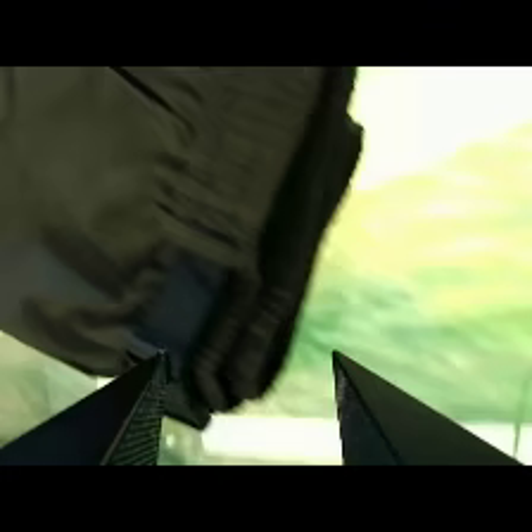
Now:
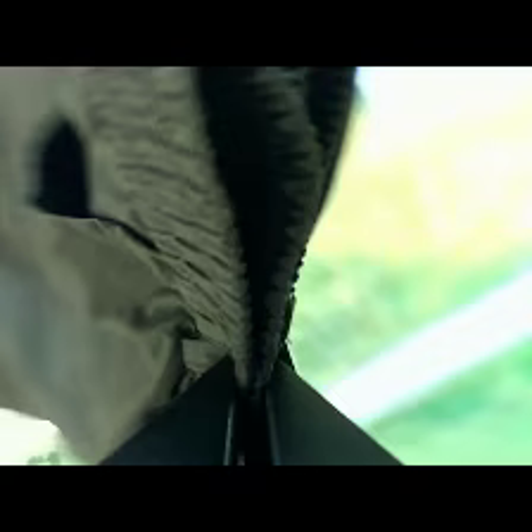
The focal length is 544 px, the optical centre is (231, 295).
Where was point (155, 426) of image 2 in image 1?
on the gripper
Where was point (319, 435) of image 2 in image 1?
on the gripper
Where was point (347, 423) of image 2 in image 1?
on the gripper
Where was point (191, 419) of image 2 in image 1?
on the gripper
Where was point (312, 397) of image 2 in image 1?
on the gripper
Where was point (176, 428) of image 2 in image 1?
on the gripper
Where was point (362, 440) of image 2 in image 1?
on the gripper
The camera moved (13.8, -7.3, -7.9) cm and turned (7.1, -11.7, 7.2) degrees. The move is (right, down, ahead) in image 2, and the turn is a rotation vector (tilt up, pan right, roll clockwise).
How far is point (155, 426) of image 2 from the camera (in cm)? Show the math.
Match in image 1: it moves with the camera, so can't triangulate
Depth by eye ≈ 11.5 cm
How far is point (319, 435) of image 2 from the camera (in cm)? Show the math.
Match in image 1: it moves with the camera, so can't triangulate
Depth by eye ≈ 11.0 cm
